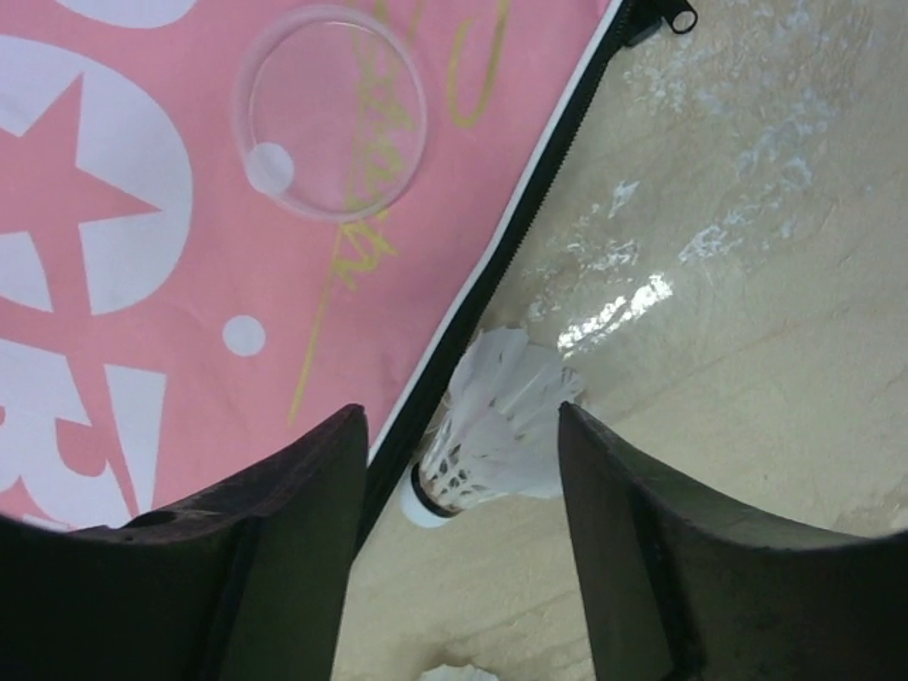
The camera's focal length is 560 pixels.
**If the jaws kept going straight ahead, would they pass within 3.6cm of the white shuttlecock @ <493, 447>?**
no

